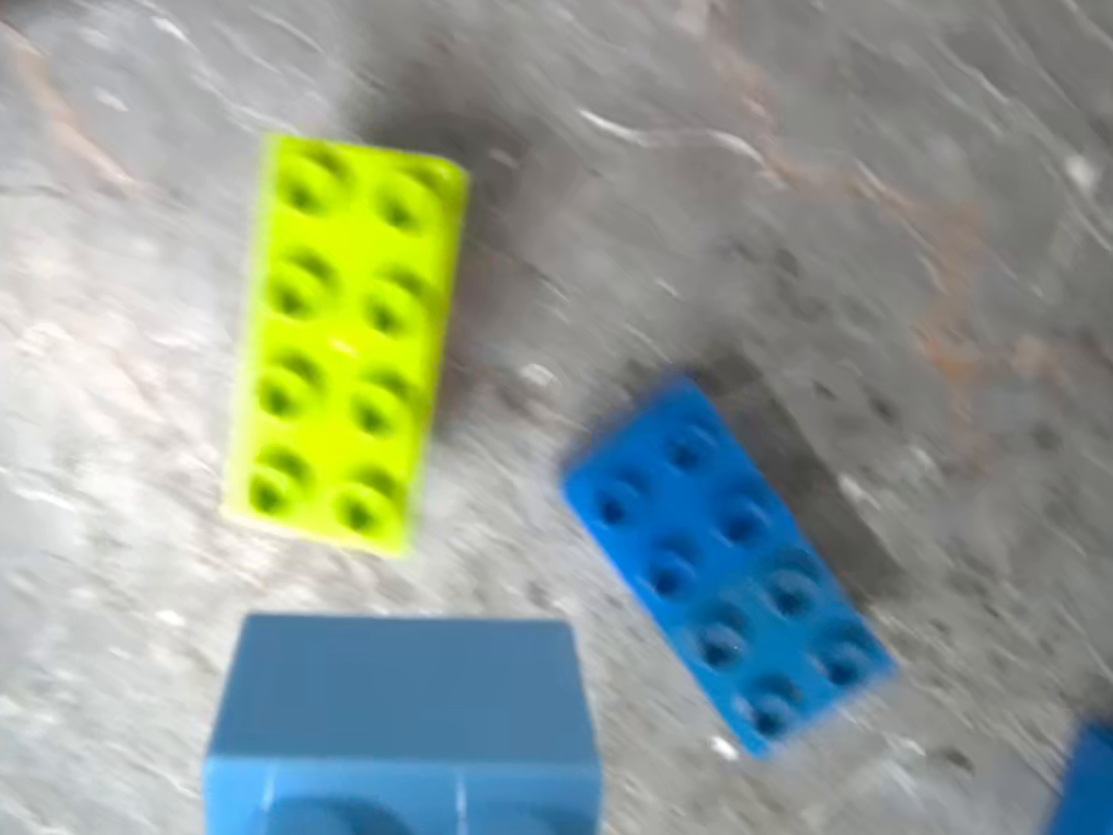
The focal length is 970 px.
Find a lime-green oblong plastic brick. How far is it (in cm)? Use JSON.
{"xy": [346, 342], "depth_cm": 16.5}
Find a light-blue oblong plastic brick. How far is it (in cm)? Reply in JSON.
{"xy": [395, 709], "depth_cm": 8.4}
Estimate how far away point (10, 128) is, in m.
0.203
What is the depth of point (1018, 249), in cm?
18.4
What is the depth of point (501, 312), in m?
0.197
